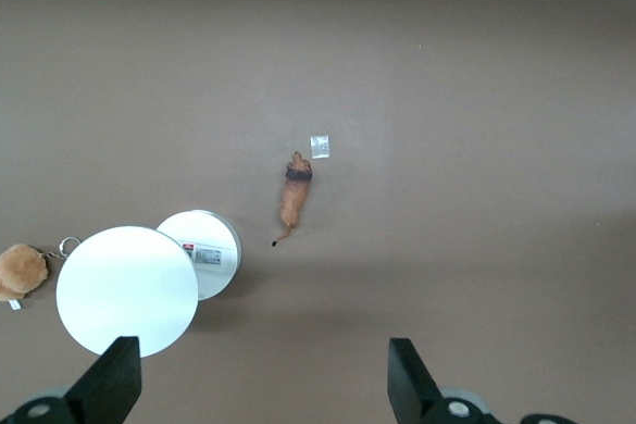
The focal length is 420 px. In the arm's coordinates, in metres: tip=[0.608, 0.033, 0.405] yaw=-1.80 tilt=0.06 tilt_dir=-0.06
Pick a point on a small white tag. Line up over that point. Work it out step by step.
Small white tag: pixel (321, 146)
Where the gripper would land: (288, 226)
Gap right in the picture ≈ 0.047 m
Gap up in the picture ≈ 0.106 m
Picture right, in the arm's axes = (cos(yaw), sin(yaw)) = (cos(-1.80), sin(-1.80)) = (-0.227, -0.974)
Picture up, in the arm's axes = (-sin(yaw), cos(yaw)) = (0.974, -0.227)
Move = gap right * picture right + gap up * picture up = 0.047 * (-0.227, -0.974) + 0.106 * (0.974, -0.227) = (0.093, -0.070) m
New position = tip + move = (0.608, 0.033) + (0.093, -0.070) = (0.701, -0.037) m
Distance to move = sqrt(0.093^2 + (-0.070)^2) = 0.116 m
Lined up before moving (within 0.02 m)? 0.116 >= 0.02, so no
